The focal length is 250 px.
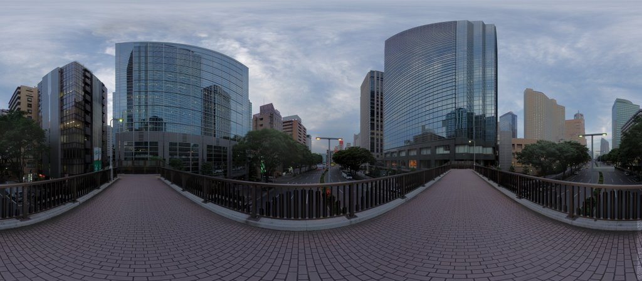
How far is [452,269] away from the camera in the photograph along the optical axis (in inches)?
139

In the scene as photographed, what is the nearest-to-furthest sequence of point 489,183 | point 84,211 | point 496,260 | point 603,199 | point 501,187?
1. point 496,260
2. point 603,199
3. point 84,211
4. point 501,187
5. point 489,183

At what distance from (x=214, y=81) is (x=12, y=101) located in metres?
68.8

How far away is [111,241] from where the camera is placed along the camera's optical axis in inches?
180

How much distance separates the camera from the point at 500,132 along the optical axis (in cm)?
7275

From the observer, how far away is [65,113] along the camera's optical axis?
43094 millimetres

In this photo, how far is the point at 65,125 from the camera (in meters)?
43.0

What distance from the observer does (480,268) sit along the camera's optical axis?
354cm

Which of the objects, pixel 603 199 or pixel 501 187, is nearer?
pixel 603 199

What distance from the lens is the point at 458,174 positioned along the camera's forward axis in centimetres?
2200

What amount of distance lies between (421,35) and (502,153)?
4003cm

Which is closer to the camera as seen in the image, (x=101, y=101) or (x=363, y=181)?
(x=363, y=181)

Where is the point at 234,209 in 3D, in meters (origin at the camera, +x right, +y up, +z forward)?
(-2.18, -1.76, 6.34)

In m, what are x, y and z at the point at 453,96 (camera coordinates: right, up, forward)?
(30.93, 10.16, 58.34)

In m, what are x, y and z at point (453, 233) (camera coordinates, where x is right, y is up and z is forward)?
(2.64, -1.84, 4.98)

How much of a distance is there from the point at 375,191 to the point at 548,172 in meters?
57.9

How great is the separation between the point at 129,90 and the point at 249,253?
177ft

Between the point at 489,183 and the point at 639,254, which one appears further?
the point at 489,183

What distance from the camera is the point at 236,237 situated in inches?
187

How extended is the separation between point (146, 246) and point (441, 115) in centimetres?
6512

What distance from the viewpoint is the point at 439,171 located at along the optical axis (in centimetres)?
1933

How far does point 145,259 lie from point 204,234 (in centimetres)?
121

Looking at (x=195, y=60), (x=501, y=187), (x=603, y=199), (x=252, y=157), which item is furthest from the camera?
(x=195, y=60)
